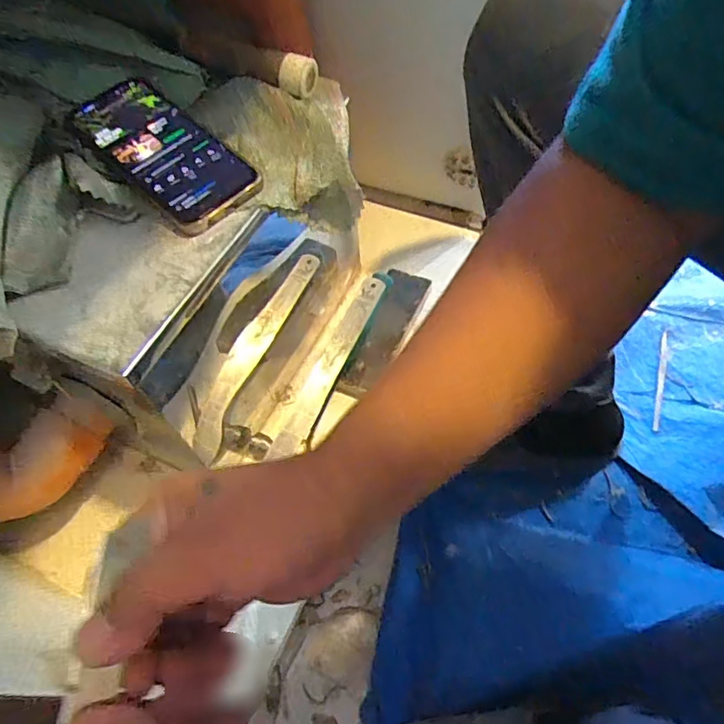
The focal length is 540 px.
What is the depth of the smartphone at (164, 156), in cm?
44.3
